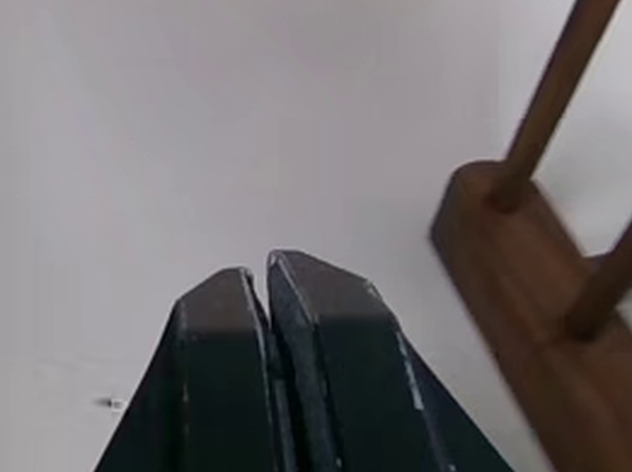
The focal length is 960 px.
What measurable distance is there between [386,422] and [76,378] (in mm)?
157

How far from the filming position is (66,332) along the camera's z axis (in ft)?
0.726

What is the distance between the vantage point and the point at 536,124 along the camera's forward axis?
0.707 feet

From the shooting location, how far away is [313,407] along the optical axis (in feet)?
0.238

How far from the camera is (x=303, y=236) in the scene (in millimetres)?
251

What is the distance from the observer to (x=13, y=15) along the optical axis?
0.947 feet

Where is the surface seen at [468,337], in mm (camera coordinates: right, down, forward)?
(36, 25, 238)

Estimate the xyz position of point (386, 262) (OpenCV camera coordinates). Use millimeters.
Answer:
(17, 7, 250)

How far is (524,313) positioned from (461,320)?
0.80 inches

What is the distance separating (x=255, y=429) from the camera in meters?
0.069

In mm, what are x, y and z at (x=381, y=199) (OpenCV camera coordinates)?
(17, -9, 262)

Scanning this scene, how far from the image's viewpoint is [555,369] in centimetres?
21.7

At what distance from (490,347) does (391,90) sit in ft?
0.295

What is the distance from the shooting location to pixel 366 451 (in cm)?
6.8

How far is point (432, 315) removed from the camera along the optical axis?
24.2cm
